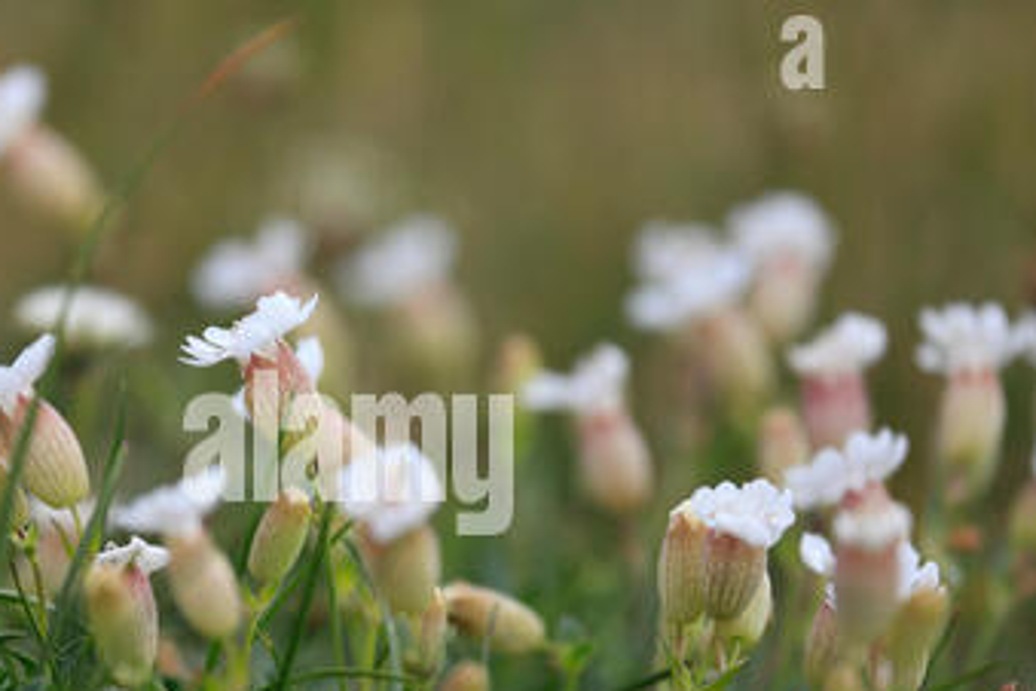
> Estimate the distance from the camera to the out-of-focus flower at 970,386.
45.2cm
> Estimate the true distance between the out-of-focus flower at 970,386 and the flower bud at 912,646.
11.7cm
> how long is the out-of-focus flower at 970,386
3.2cm
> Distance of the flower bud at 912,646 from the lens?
34.6cm
